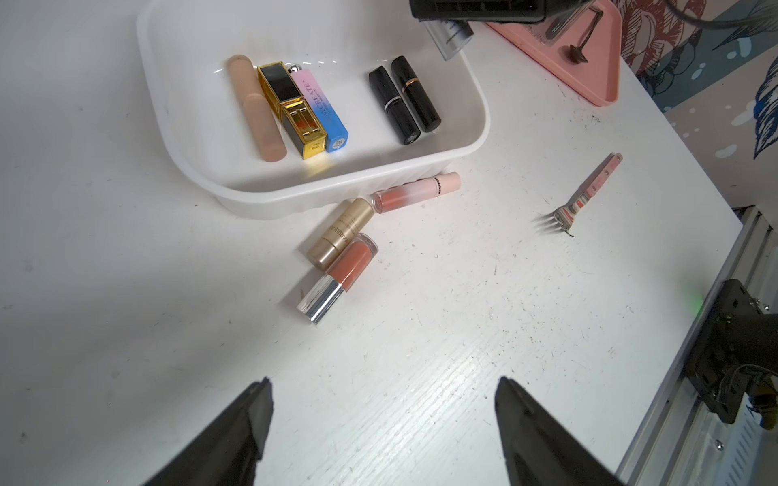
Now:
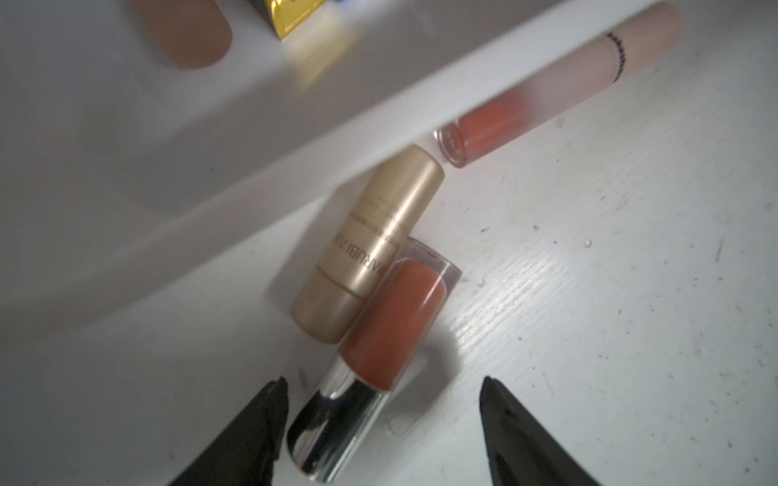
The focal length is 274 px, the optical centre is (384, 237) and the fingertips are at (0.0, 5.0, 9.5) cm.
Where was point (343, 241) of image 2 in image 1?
[333, 228]
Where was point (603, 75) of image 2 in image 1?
[433, 192]
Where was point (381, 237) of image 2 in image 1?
[348, 229]
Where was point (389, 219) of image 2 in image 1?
[352, 222]
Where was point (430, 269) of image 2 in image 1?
[367, 245]
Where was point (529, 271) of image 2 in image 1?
[410, 263]
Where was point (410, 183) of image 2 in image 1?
[361, 211]
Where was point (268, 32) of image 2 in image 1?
[298, 156]
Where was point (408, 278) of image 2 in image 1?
[358, 247]
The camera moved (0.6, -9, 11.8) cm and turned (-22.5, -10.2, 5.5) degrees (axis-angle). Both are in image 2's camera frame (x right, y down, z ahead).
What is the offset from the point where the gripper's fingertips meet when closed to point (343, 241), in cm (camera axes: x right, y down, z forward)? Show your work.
Match in image 1: (333, 228)
Lens distortion: small
With the camera's turn undone = (333, 228) rotated by (22.5, 10.2, -5.5) degrees = (374, 117)
Disparity in y = 117 - 241 = -124 px
Pixels from centre = 117 - 237 = -120 px
Depth = (focal length · move down - pixels from centre · move ahead) / disparity = (274 · (-9) - (-120) · 11.8) / (-124) = (-2466 - (-1416)) / (-124) = -1050 / (-124) = 8.5 cm
Right of the camera = (x - centre x) · depth / focal length = (343 - 384) · 8.5 / 274 = -1.3 cm
Down from the camera = (y - centre y) · depth / focal length = (241 - 237) · 8.5 / 274 = 0.1 cm
Offset = (right, down, depth) - fingertips = (-1.3, 0.1, 8.5) - (0.0, 5.0, 9.5) = (-1.3, -4.9, -1.0) cm
Between the fingers? no
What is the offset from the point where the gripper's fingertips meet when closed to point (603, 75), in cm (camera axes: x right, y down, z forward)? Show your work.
Match in image 1: (433, 192)
Lens distortion: small
With the camera's turn undone = (433, 192) rotated by (22.5, 10.2, -5.5) degrees = (488, 52)
Disparity in x = 488 - 603 = -115 px
Pixels from centre = 488 - 384 = 104 px
Depth = (focal length · move right - pixels from centre · move ahead) / disparity = (274 · 0.6 - 104 · 11.8) / (-115) = (164.4 - 1227.2) / (-115) = -1062.8 / (-115) = 9.2 cm
Right of the camera ≈ 7.4 cm
Down from the camera ≈ -5.1 cm
Offset = (right, down, depth) - fingertips = (7.4, -5.1, 9.2) - (0.0, 5.0, 9.5) = (7.4, -10.1, -0.3) cm
Between the fingers? no
